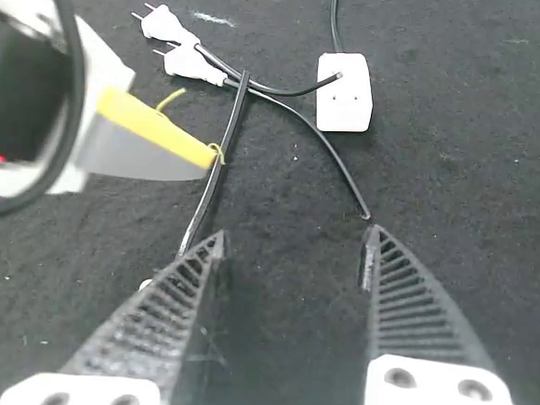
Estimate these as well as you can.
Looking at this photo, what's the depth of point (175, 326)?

9.0 centimetres

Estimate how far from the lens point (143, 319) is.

9.0 centimetres

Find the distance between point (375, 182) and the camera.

22.8 centimetres

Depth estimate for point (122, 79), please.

10.8 centimetres

